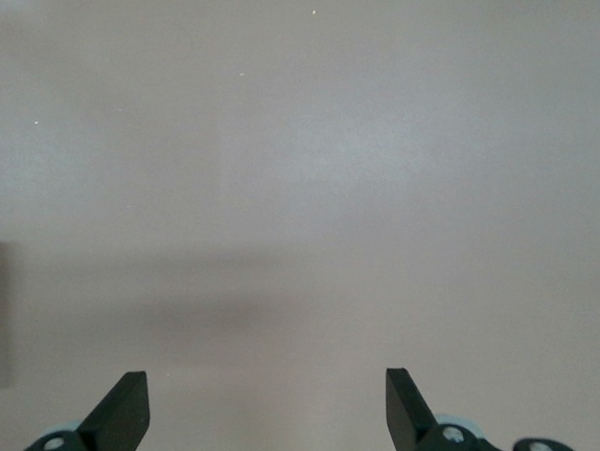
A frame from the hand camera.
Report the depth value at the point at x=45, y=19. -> 62.8 cm.
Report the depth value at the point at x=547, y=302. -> 67.1 cm.
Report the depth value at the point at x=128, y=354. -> 67.6 cm.
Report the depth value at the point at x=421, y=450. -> 10.4 cm.
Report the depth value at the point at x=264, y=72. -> 63.7 cm.
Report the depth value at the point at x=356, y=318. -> 67.2 cm.
